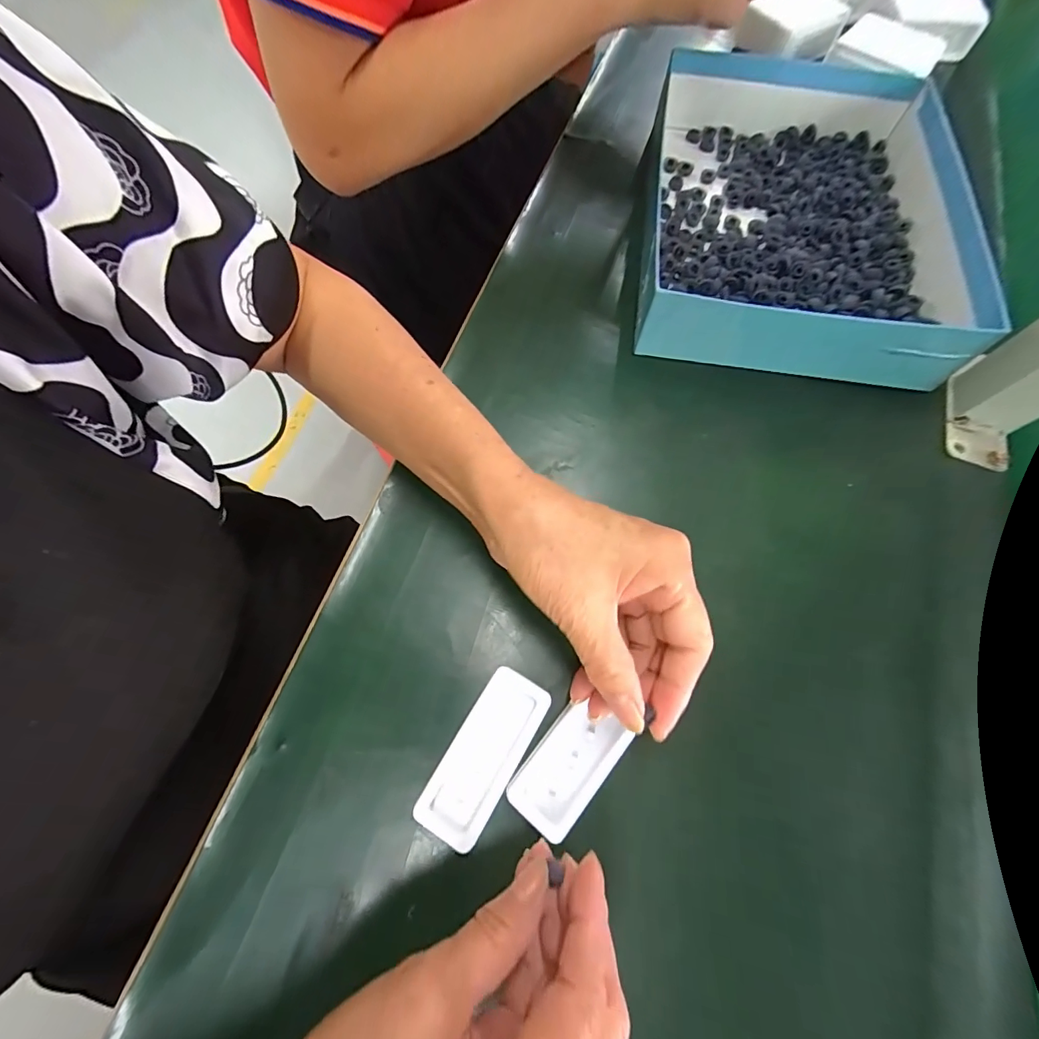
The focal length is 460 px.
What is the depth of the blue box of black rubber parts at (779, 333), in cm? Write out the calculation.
Endpoints: (636, 312), (1008, 312)
Physical size ≈ 29.9 cm
Size in the image = 1008 − 636 = 372 px
Depth = focal length × physical size / size in the image = 460 × 29.9 / 372 = 37.0 cm
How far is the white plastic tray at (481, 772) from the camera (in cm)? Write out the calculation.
Endpoints: (527, 678), (438, 839)
Physical size ≈ 9.8 cm
Size in the image = √((527 − 438)² + (839 − 678)²) = 184 px
Depth = focal length × physical size / size in the image = 460 × 9.8 / 184 = 24.5 cm
